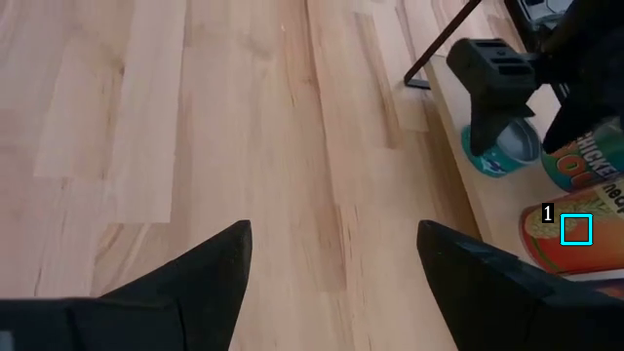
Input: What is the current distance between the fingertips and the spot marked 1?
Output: About 9.7 inches
